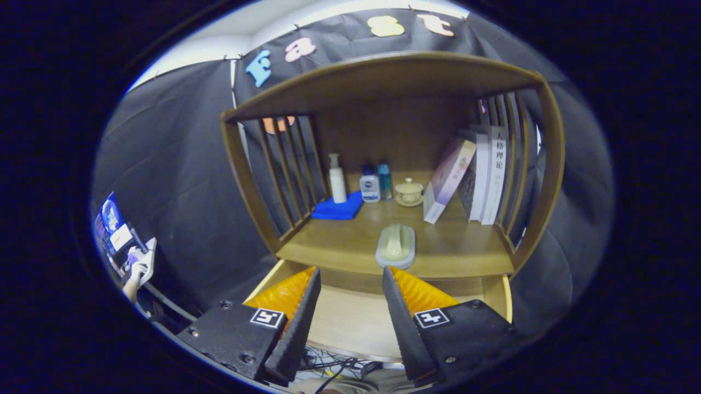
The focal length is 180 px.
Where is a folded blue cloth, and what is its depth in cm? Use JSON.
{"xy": [339, 208], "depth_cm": 53.1}
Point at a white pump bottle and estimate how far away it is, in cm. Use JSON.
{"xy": [337, 179], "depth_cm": 57.3}
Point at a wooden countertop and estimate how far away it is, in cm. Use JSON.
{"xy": [454, 251], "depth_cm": 30.5}
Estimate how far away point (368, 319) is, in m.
0.30
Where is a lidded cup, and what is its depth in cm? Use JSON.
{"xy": [409, 191], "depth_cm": 48.6}
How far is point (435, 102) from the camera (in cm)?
39.6
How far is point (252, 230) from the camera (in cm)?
114.8
